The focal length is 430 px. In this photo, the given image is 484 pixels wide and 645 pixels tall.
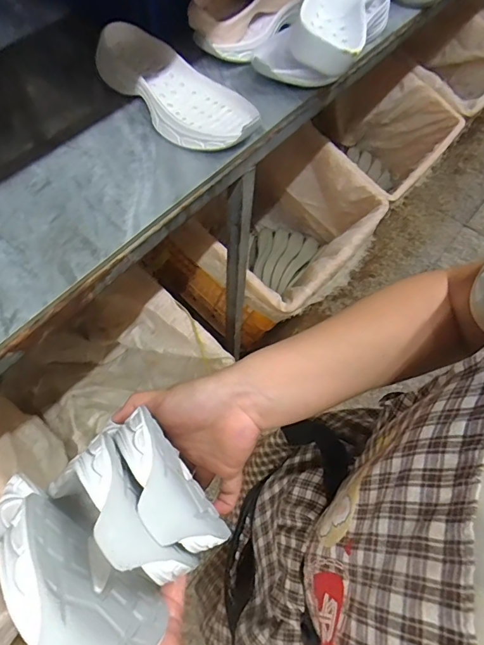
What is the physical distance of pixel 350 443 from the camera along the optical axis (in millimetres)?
416

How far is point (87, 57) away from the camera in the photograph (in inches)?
26.47

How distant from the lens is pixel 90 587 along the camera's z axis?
0.728 feet

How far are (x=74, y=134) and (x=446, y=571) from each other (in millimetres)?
635

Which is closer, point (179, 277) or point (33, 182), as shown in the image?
point (33, 182)

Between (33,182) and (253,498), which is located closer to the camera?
(253,498)

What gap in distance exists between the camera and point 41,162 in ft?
1.849

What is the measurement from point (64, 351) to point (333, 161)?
0.873m

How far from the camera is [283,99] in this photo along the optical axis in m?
0.660

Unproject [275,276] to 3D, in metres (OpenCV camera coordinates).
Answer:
(0.110, -0.151, 1.431)

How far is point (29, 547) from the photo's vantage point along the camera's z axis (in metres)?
0.213

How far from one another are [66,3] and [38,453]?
33.73 inches

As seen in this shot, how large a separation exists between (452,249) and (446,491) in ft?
5.874

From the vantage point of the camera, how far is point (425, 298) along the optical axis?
13.84 inches

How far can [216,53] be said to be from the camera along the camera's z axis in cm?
66.6

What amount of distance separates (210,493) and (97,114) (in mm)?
533

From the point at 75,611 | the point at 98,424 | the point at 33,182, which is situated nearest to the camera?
the point at 75,611

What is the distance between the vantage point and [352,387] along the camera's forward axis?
0.341 metres

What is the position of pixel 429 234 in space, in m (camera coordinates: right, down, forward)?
(0.778, -0.363, 1.800)

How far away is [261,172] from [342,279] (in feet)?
1.383

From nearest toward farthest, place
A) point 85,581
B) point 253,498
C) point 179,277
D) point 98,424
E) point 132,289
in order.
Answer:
point 85,581
point 253,498
point 132,289
point 98,424
point 179,277

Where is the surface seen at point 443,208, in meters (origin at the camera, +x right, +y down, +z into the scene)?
(0.875, -0.493, 1.885)
